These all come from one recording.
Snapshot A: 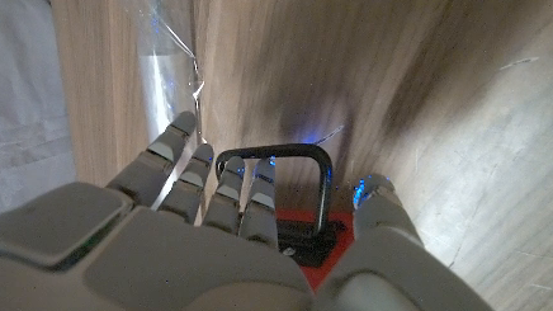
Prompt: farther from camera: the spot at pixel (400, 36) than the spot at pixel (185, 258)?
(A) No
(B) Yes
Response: B

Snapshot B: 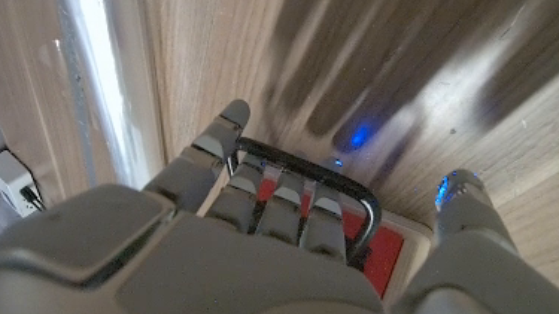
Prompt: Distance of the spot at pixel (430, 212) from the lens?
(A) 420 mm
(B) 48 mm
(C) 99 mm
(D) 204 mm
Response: D

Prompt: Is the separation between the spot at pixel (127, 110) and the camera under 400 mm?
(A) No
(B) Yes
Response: B

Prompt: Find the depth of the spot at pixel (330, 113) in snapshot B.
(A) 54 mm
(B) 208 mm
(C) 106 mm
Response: B

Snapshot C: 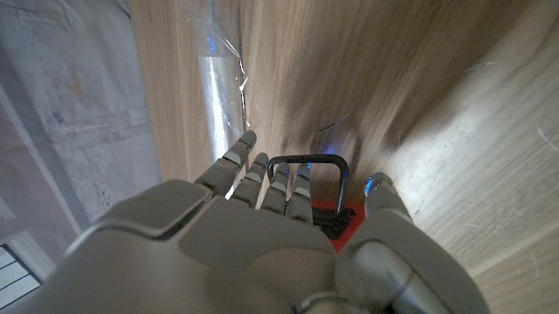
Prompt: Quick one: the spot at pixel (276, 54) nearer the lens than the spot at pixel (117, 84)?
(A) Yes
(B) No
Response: A

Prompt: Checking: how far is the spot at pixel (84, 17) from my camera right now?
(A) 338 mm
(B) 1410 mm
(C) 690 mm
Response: A

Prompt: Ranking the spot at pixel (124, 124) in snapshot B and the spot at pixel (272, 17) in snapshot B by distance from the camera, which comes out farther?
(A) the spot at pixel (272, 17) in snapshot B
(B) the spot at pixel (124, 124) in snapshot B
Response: B

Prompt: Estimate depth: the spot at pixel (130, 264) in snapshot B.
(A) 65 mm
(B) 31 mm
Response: A

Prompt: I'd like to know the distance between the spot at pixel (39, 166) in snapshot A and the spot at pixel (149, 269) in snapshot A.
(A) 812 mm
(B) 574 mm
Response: B

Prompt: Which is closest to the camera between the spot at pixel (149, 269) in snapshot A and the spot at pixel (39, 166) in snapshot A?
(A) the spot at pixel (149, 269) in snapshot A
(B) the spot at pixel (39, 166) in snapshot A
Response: A

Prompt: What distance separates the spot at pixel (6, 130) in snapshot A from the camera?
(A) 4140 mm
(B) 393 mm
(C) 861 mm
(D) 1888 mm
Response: B

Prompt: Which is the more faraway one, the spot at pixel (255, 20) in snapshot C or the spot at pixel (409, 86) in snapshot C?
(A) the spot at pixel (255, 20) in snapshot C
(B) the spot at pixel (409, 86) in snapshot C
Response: A

